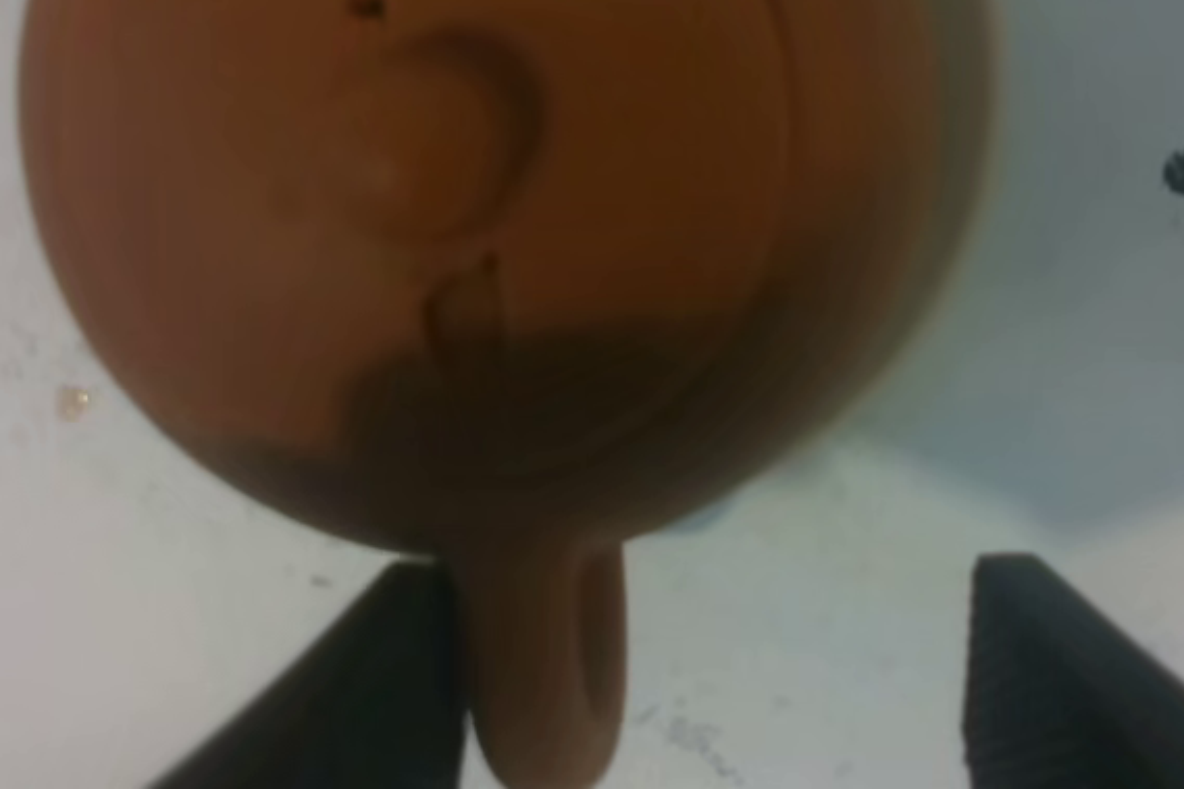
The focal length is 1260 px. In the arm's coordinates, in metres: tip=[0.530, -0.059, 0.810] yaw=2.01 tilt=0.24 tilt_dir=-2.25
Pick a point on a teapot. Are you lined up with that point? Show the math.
Teapot: pixel (456, 165)
Where the gripper would land: (717, 439)
Gap right in the image ~ -0.017 m
Gap up in the image ~ 0.043 m
Image right, in the arm's axes = (cos(yaw), sin(yaw)) = (cos(2.01), sin(2.01)) = (-0.425, 0.905)
Image up, in the arm's axes = (-sin(yaw), cos(yaw)) = (-0.905, -0.425)
Move = gap right * image right + gap up * image up = -0.017 * (-0.425, 0.905) + 0.043 * (-0.905, -0.425) = (-0.032, -0.034) m
Goal = tip + move = (0.530, -0.059) + (-0.032, -0.034) = (0.498, -0.093) m
Distance to move = sqrt((-0.032)**2 + (-0.034)**2) = 0.047 m
Lined up (within 0.02 m)? 0.047 >= 0.02, so no
